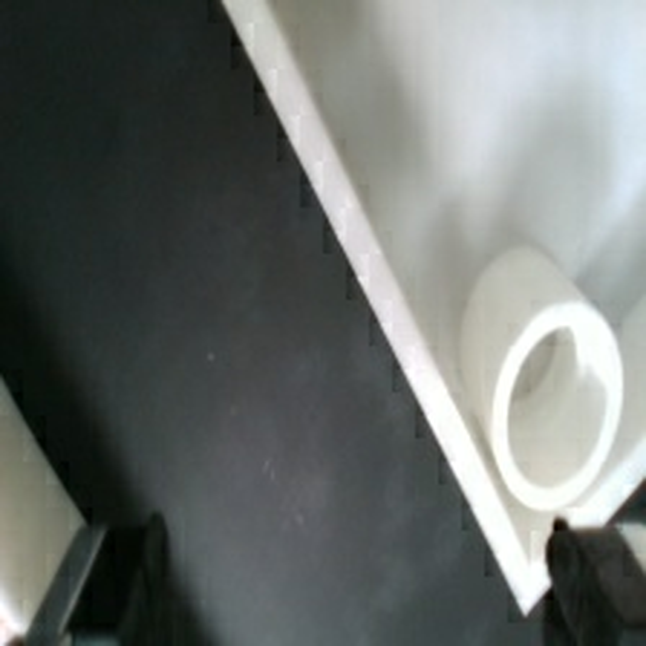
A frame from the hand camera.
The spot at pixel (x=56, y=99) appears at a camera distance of 11.9 centimeters.
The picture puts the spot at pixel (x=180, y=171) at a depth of 12.4 centimeters.
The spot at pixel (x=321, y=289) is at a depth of 13.2 centimeters.
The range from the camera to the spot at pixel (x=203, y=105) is 12.0 centimeters.
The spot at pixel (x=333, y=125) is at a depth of 12.1 centimeters.
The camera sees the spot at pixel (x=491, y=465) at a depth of 11.9 centimeters.
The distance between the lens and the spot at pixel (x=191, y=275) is 13.0 centimeters.
